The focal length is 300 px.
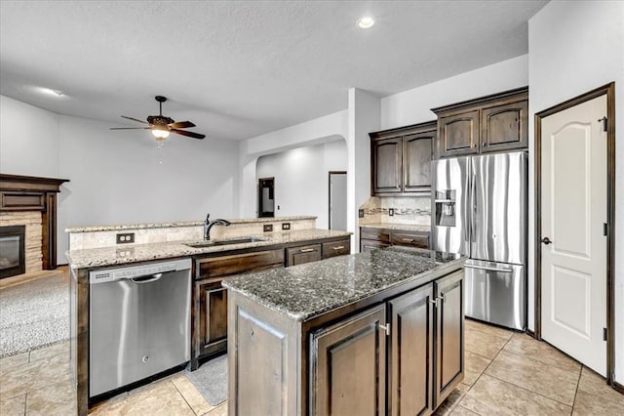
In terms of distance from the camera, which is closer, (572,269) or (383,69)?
(572,269)

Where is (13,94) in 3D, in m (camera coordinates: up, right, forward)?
(1.72, -4.52, 4.52)

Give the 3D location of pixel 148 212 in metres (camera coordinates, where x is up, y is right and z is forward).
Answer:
(-0.10, -3.64, 6.65)

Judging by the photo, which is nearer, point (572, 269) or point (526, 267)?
point (572, 269)

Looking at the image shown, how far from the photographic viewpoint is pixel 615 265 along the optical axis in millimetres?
2068

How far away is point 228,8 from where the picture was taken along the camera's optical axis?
2537 millimetres

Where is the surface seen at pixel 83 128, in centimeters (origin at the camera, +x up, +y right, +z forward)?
(154, -444, 580)

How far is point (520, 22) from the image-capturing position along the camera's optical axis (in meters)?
2.80

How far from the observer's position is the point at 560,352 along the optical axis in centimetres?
251

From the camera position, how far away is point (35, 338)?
2.80 meters

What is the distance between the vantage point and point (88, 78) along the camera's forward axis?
12.9 feet

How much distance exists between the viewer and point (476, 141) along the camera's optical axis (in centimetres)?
333

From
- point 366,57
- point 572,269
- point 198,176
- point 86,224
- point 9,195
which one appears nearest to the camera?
point 572,269

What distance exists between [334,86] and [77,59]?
3.11 metres

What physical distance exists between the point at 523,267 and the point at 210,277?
9.56 ft

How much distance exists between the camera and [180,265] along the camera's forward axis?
216cm

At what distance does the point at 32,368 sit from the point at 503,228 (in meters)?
4.27

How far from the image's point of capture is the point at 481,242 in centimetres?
317

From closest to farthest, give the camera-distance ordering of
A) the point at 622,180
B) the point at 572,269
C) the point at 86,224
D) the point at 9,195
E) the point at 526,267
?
the point at 622,180, the point at 572,269, the point at 526,267, the point at 9,195, the point at 86,224

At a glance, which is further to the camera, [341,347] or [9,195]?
[9,195]

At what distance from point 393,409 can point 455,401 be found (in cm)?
83

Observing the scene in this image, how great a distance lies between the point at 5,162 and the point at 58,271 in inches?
76.7

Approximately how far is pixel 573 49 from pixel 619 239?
1.53 meters
